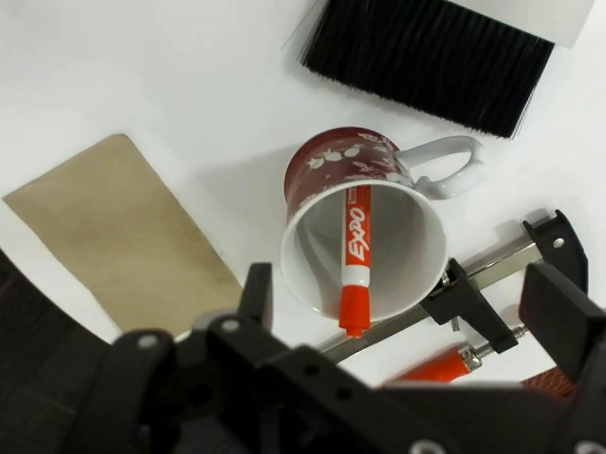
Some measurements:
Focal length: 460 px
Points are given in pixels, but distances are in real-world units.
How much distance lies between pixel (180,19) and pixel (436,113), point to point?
about 16.5 cm
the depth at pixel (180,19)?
about 27.2 cm
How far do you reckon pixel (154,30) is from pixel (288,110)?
about 9.2 cm
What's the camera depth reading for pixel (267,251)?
about 35.3 cm
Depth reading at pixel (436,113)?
about 29.3 cm
